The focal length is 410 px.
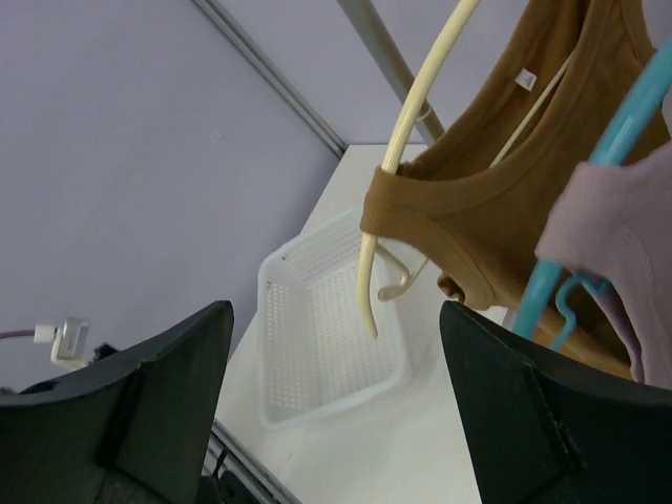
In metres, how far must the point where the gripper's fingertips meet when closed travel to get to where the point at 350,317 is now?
0.620

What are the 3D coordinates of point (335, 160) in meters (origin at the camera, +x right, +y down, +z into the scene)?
(-0.012, -0.250, 1.067)

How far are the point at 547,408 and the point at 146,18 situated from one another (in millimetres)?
860

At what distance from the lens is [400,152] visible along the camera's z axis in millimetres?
257

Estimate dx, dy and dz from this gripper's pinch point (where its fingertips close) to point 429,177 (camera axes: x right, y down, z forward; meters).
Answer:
(0.065, -0.075, 0.141)

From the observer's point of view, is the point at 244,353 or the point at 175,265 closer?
the point at 175,265

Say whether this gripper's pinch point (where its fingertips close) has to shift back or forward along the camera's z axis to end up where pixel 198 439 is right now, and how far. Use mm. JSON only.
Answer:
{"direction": "back", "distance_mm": 35}

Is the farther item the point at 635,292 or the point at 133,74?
the point at 133,74

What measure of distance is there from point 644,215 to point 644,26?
22.8cm

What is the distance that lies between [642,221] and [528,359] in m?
0.141

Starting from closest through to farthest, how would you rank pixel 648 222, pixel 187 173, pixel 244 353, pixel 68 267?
pixel 648 222 < pixel 68 267 < pixel 187 173 < pixel 244 353

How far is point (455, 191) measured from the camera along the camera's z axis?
0.945 feet

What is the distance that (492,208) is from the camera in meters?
0.312

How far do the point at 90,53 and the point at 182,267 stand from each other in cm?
40.5

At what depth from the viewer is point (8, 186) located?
624 millimetres

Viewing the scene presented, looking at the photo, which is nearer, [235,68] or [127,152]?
[127,152]

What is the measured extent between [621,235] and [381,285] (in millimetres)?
572

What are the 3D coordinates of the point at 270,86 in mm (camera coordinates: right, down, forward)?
(-153, -373, 898)

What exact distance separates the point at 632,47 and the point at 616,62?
0.051 ft

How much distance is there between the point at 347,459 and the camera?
63.0cm

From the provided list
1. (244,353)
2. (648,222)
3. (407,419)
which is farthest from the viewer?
(244,353)

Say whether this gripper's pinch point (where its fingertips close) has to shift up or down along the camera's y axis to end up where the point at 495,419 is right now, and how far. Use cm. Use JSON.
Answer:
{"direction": "down", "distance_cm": 2.0}

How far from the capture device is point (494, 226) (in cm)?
31.8

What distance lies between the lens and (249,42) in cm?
82.1

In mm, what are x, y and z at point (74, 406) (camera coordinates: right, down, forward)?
(-40, 23, 61)

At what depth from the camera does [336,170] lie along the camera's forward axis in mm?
1017

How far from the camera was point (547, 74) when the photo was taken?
0.317 m
